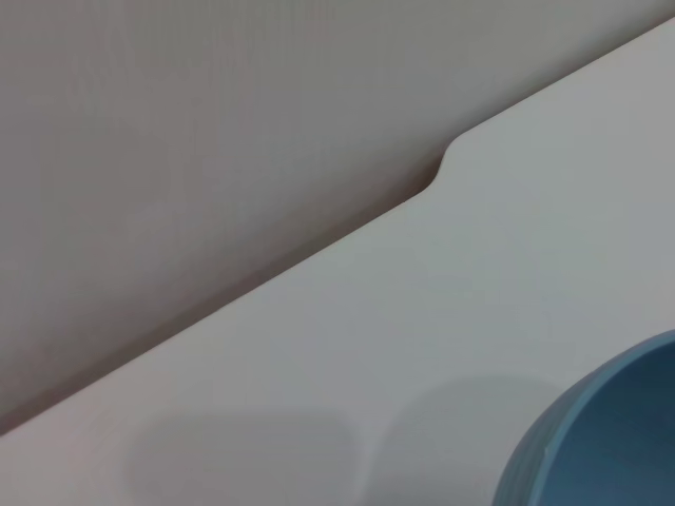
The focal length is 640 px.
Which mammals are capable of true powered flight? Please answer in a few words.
Only bats.
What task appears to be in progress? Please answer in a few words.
No clear task is evident.
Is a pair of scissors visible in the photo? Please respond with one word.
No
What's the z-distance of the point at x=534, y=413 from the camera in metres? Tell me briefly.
0.317 metres from the camera.
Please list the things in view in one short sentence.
The photo shows part of a blue rounded object, a smooth white surface with a stepped edge, and a greyish surface beside it.
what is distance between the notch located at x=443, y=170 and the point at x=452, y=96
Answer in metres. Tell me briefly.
Close to 0.049 metres.
